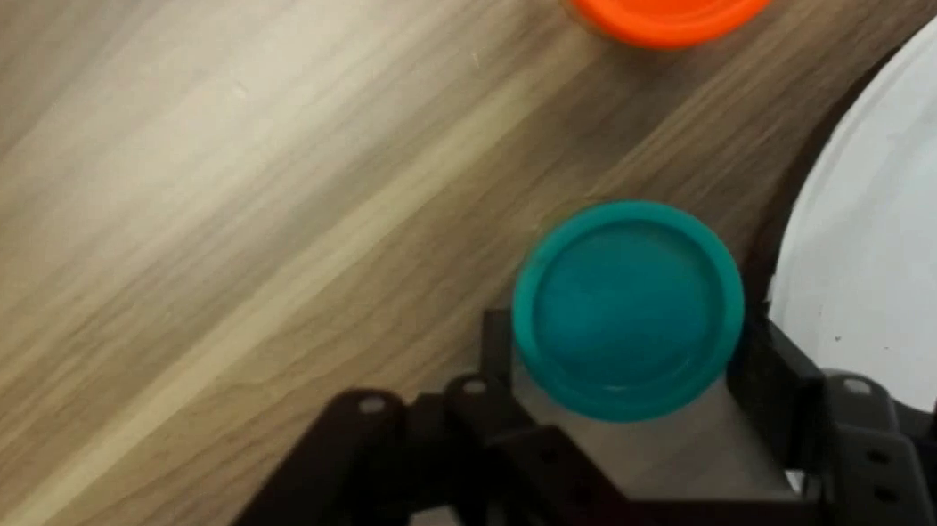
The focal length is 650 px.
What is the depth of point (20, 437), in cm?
20.2
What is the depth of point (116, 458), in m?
0.204
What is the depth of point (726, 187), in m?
0.191
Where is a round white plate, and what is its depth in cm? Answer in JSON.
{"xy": [923, 282], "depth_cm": 19.7}
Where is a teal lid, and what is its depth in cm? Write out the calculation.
Location: (630, 287)
Edge pixels: (512, 311), (743, 311)
Size in pixels = 743 − 512 = 231 px
True size ≈ 5.1 cm
Depth = focal length × true size ÷ size in pixels = 650 × 5.1 ÷ 231 = 14.4 cm
